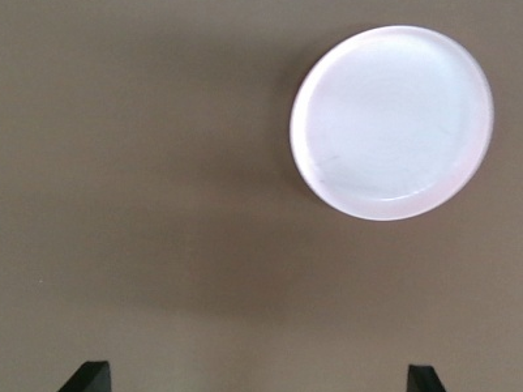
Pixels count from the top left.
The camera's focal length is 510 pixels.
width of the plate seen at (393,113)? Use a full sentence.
Edge to edge, the plate seen at (393,113) spans 18.6 cm.
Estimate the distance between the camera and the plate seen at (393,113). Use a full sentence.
From the viewpoint of this photo, the plate seen at (393,113) is 47.8 cm away.
